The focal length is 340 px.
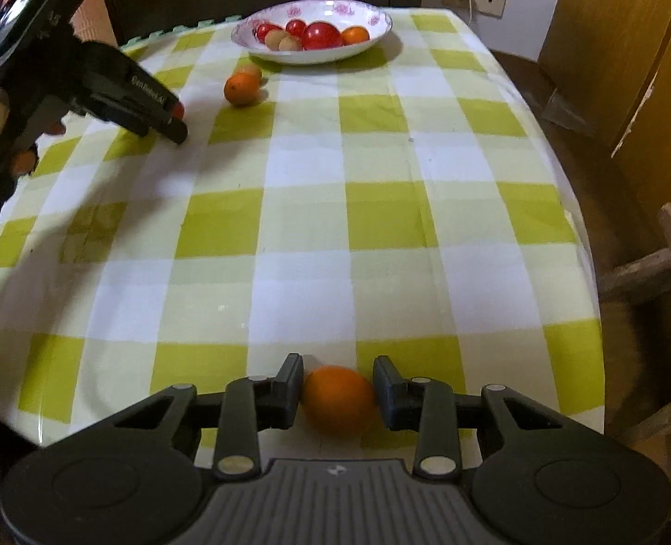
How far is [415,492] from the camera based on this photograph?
1.91 inches

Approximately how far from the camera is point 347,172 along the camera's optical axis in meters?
0.25

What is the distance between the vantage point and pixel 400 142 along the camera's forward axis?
0.26 meters

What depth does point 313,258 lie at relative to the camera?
21.2 cm

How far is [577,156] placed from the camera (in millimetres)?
659

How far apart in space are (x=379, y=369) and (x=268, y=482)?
0.264ft

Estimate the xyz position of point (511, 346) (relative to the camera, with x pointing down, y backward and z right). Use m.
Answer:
(0.043, -0.181, 0.104)

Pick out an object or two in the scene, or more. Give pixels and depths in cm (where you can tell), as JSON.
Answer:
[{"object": "orange", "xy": [339, 399], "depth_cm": 12.5}, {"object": "wooden stool", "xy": [657, 263]}]

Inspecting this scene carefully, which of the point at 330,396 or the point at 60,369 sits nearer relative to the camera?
the point at 330,396

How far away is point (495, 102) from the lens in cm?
29.2

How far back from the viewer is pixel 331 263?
21.0 cm

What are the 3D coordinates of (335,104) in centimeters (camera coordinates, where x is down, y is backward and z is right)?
(-15.4, -29.0, 0.0)

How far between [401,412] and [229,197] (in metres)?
0.20

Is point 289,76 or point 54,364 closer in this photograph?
point 54,364

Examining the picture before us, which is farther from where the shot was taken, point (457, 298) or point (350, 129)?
point (350, 129)

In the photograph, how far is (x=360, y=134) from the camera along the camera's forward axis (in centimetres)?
26.9

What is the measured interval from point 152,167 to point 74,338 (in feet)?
0.51

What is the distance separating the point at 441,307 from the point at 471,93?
241 mm
